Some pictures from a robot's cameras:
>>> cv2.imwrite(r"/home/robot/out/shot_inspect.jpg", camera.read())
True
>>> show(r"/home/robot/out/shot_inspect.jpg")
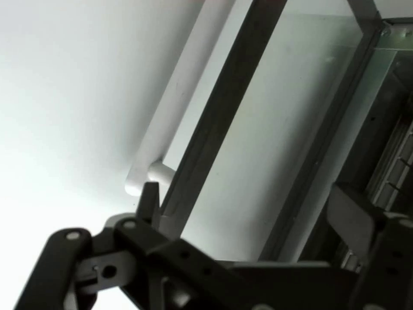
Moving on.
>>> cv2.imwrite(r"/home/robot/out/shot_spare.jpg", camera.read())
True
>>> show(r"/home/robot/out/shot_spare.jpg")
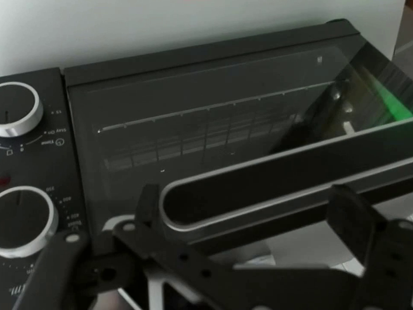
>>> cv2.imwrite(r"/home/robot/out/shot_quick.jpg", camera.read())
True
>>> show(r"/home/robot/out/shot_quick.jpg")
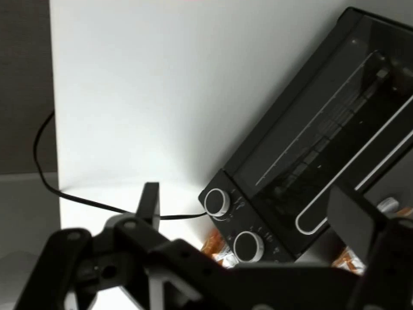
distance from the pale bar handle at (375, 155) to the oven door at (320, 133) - 3.1 in
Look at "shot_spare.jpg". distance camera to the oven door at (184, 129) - 10.3 in
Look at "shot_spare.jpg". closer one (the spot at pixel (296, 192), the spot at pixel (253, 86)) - the spot at pixel (296, 192)
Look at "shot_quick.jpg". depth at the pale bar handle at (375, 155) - 14.1 in
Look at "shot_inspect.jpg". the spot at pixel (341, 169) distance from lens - 12.4 in
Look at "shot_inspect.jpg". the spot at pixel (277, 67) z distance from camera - 11.6 in
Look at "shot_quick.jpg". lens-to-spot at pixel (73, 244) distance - 3.9 in
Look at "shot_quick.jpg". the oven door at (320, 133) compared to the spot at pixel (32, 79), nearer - the oven door at (320, 133)
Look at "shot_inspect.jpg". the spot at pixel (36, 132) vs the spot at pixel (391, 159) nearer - the spot at pixel (36, 132)
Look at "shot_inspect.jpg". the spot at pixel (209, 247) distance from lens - 12.2 in
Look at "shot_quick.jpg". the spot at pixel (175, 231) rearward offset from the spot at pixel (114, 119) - 6.7 in
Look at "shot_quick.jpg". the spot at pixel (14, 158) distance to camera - 51.3 in
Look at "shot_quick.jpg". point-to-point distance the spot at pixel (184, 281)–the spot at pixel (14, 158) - 57.8 in
